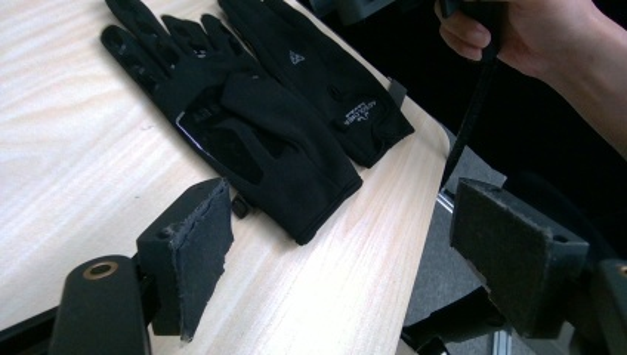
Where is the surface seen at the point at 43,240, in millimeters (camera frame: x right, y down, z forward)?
(-125, 30, 148)

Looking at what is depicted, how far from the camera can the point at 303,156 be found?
0.751ft

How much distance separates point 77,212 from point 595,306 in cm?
19.9

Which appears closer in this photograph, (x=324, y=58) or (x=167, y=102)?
(x=167, y=102)

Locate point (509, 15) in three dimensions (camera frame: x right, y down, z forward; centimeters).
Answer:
(13.8, -11.3, 22.2)

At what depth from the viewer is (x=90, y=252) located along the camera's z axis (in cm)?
15.5

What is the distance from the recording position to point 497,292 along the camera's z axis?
0.082 metres

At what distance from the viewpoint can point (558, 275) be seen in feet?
0.223

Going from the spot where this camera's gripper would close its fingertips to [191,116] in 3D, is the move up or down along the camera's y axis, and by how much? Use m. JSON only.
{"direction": "up", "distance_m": 0.045}

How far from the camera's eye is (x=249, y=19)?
0.883ft

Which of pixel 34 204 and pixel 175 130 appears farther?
pixel 175 130

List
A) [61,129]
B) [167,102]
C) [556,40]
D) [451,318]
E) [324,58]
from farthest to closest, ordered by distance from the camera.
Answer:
1. [451,318]
2. [324,58]
3. [556,40]
4. [167,102]
5. [61,129]

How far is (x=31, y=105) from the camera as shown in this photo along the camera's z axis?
0.173 m

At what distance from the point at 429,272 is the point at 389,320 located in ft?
3.264

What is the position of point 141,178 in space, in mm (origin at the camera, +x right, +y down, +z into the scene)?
(-98, 1, 182)

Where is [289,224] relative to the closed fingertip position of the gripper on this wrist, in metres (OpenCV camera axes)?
(-0.025, 0.023, 0.085)

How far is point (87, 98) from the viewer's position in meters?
0.188

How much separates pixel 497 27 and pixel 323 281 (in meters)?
0.221

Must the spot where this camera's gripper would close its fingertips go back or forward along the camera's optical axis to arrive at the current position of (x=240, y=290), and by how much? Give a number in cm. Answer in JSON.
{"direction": "forward", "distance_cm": 6.6}

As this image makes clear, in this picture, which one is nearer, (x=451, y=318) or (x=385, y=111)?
(x=385, y=111)

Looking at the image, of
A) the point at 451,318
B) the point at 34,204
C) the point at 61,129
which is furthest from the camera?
the point at 451,318

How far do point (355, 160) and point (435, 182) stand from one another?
3.88 inches

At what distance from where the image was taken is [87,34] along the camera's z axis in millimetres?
208

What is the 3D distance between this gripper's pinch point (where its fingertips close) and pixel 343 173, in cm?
12.0

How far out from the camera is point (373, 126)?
0.279m

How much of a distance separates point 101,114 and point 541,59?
30.5 centimetres

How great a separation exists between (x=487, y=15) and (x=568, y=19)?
0.160ft
